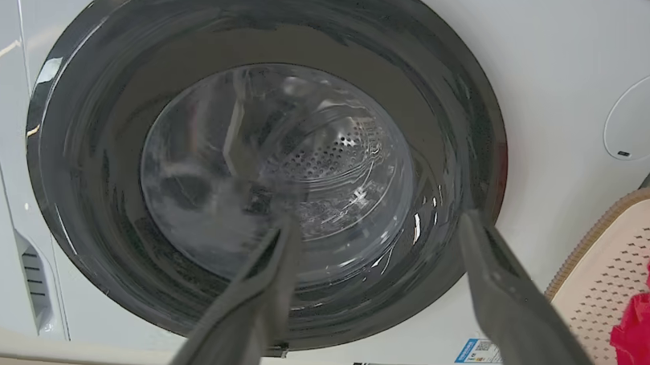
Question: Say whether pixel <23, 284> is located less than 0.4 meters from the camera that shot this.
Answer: No

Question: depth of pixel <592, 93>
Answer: 43 centimeters

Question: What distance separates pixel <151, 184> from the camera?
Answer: 49 centimeters

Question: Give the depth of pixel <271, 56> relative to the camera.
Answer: 40 centimeters

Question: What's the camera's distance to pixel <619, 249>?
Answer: 39 centimeters

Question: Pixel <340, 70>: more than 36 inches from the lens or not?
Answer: No

